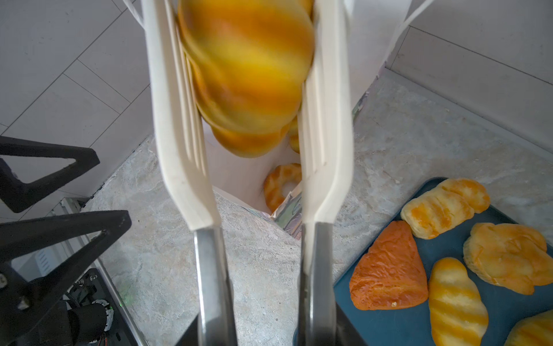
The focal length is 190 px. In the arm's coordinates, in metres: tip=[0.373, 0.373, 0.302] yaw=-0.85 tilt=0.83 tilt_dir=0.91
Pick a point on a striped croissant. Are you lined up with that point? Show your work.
Striped croissant: at (458, 309)
Spot straight below the gripper: (296, 269)
Offset right in the image ≈ 0.218 m
Offset up in the image ≈ -0.044 m
Image right, in the arm's axes = (cos(yaw), sin(yaw)) = (cos(-0.85), sin(-0.85)) = (0.660, -0.751)
Image up, in the arm's axes = (-sin(yaw), cos(yaw)) = (0.751, 0.660)
Move = offset right × image right + offset up × image up = 0.218 × (0.660, -0.751) + (-0.044) × (0.751, 0.660) = (0.111, -0.193) m
Target = tip + move = (0.373, 0.373) + (0.111, -0.193) = (0.484, 0.180) m
Distance to move = √(0.111² + (-0.193)²) = 0.223 m
Lined up (within 0.02 m)? 0.223 ≥ 0.02, so no
